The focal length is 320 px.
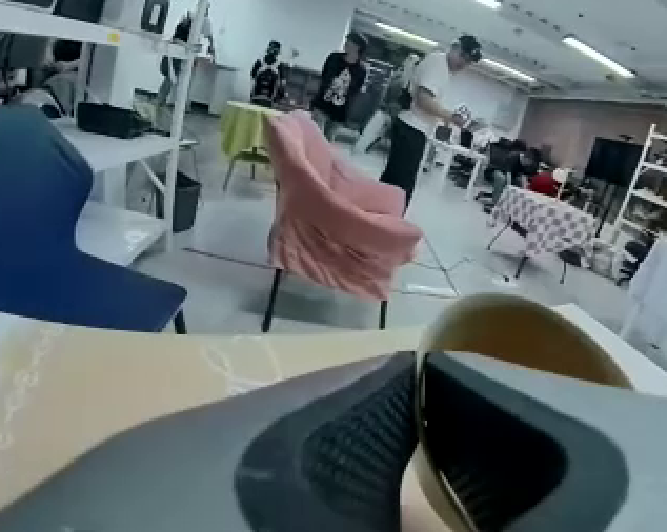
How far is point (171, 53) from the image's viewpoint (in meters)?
1.110

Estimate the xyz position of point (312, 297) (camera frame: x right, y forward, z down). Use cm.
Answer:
(-11.1, 171.6, 16.5)

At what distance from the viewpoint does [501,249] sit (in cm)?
289.2

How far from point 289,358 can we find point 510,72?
5.354 meters

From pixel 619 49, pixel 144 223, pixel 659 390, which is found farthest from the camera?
pixel 619 49

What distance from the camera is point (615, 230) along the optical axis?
130.98 inches

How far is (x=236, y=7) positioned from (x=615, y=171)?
6228mm

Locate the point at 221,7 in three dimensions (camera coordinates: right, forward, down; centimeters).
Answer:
(-188.2, 379.4, -367.4)

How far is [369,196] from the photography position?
159.7 centimetres

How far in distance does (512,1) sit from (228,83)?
4.157 meters

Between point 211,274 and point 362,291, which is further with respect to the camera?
point 211,274

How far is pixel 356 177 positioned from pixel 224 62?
4.057 m

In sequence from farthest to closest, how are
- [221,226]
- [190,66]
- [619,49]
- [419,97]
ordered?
[619,49]
[221,226]
[419,97]
[190,66]

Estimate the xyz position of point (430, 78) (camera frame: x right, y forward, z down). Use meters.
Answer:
(0.592, 1.755, -1.213)

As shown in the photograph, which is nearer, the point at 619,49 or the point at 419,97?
the point at 419,97

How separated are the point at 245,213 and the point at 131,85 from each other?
1.151 m

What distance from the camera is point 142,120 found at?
4.129 ft

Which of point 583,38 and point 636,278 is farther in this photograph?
point 583,38

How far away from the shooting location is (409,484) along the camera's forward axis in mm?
193

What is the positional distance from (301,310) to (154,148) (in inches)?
39.18

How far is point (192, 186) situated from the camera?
1.921 metres

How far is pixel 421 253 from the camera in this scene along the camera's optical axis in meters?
2.483

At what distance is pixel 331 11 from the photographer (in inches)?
148.56
